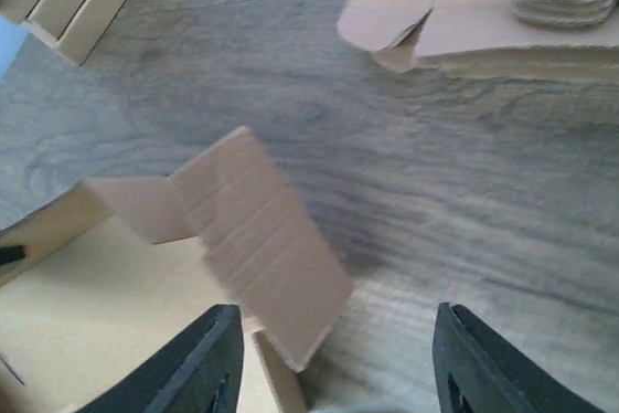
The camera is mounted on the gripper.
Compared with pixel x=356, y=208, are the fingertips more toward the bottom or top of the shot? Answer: Bottom
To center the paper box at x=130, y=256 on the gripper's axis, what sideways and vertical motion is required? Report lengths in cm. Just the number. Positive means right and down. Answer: (-10.7, 6.2)
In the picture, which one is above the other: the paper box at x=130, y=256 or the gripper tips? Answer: The paper box at x=130, y=256
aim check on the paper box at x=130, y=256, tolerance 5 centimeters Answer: Nope
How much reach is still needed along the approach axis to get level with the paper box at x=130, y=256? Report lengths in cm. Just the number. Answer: 11.1
